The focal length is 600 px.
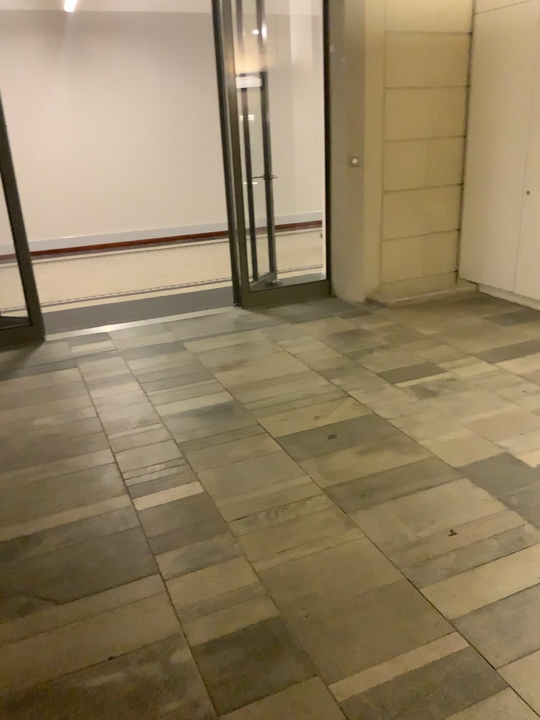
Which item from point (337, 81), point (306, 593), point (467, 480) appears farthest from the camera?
point (337, 81)

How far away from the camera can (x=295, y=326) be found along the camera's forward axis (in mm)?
4699

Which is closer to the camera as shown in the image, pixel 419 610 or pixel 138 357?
pixel 419 610

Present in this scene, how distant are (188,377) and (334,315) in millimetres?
1607

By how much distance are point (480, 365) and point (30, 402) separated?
2748 mm

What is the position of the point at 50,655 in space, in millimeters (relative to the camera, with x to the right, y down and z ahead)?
(-657, 913, 1801)

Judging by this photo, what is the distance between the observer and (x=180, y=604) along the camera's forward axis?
1.96 meters

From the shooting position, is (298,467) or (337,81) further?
(337,81)

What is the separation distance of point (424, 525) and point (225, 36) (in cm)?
395

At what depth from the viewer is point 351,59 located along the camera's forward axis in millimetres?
4734

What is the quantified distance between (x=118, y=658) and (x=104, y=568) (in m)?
0.42

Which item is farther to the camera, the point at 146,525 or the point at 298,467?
the point at 298,467

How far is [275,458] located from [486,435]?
1.04m

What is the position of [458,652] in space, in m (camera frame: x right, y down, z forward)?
(0.55, 0.87, 1.74)

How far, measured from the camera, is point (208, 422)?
321cm

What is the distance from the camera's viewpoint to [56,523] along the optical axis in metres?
2.41

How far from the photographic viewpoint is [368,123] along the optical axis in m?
4.79

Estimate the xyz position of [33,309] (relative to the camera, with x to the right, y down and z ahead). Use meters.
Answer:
(-1.79, -0.33, 4.57)

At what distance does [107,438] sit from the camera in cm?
308

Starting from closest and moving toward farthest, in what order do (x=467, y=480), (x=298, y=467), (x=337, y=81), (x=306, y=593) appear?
(x=306, y=593)
(x=467, y=480)
(x=298, y=467)
(x=337, y=81)

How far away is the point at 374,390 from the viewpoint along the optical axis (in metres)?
3.48

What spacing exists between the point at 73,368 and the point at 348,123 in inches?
116

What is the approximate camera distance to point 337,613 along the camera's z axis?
1896 mm
